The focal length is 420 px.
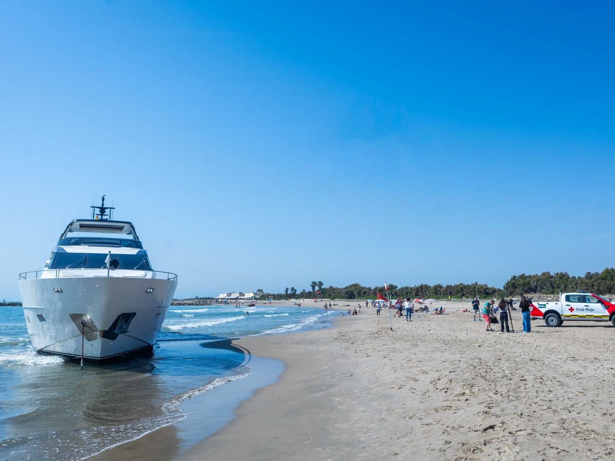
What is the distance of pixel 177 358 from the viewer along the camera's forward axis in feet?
62.0

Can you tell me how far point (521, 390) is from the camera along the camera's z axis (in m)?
7.46

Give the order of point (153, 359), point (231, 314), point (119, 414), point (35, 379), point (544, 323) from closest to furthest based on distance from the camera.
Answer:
1. point (119, 414)
2. point (35, 379)
3. point (153, 359)
4. point (544, 323)
5. point (231, 314)

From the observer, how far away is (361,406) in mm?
8115

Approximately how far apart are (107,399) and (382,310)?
51.1 meters

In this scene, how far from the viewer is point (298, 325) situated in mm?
40176

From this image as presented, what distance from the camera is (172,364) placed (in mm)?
17141

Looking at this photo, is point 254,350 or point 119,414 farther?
point 254,350

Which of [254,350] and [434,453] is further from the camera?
[254,350]

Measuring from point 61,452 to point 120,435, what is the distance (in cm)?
97

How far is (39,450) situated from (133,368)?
892cm

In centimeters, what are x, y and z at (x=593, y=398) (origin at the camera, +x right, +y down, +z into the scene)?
(478, 282, 668)

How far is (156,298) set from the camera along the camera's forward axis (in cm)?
1767

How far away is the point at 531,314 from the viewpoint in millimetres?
22045

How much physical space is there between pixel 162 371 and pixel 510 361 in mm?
11713

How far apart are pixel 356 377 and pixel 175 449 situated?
5.50 metres

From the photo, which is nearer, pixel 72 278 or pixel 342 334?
pixel 72 278

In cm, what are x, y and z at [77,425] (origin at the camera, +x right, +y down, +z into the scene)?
(-468, 399, 888)

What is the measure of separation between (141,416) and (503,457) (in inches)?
301

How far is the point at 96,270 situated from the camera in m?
16.4

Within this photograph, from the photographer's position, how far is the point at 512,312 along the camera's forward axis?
41.7 m

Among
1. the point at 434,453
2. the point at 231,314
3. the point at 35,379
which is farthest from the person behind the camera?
the point at 231,314

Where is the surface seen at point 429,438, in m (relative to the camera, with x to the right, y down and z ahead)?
(1.71, 2.90, 5.73)
